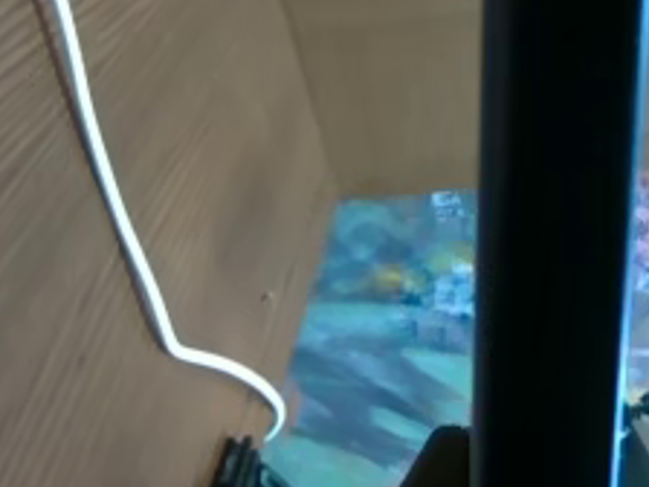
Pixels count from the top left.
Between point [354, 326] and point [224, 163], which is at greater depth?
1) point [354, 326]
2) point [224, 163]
1

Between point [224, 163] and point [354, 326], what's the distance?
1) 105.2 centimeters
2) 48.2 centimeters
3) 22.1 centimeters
2

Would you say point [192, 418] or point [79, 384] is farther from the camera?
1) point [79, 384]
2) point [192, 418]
2

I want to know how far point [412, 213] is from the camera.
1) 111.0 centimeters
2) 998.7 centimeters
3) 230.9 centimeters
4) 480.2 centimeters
1

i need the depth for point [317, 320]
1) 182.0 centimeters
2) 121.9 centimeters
2

